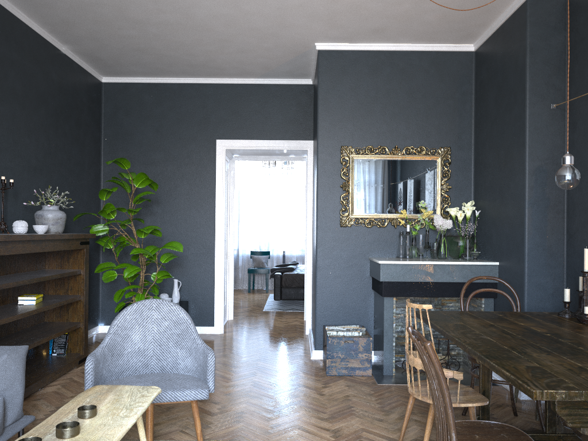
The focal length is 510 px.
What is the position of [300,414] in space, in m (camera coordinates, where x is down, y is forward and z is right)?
(1.23, 3.37, 0.04)

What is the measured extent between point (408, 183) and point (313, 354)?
6.10 ft

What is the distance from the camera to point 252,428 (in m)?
3.12

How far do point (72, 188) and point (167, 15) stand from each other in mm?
2083

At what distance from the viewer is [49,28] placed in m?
4.55

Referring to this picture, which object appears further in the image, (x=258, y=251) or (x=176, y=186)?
(x=258, y=251)

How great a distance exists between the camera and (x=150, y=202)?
6.01 meters

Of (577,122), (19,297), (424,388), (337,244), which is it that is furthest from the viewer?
(337,244)

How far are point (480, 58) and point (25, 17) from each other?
13.2ft

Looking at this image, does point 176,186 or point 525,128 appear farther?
point 176,186

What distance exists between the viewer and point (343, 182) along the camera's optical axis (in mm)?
4810

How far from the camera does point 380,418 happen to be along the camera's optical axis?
3.31m

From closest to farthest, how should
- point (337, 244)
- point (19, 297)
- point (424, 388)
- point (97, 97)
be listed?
point (424, 388) → point (19, 297) → point (337, 244) → point (97, 97)

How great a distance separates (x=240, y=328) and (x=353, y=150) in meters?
2.74

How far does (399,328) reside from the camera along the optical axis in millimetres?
4808

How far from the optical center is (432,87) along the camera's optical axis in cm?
486

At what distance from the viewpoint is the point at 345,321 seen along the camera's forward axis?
4.86 m

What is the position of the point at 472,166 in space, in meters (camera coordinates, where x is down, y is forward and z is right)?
(-0.59, 4.86, 1.70)

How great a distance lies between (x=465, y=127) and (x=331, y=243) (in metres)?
1.69

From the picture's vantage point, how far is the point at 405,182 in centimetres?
484

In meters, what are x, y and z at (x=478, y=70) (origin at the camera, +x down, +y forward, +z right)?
(-1.49, 4.78, 1.73)

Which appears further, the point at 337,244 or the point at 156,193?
the point at 156,193

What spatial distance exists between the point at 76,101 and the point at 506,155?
167 inches
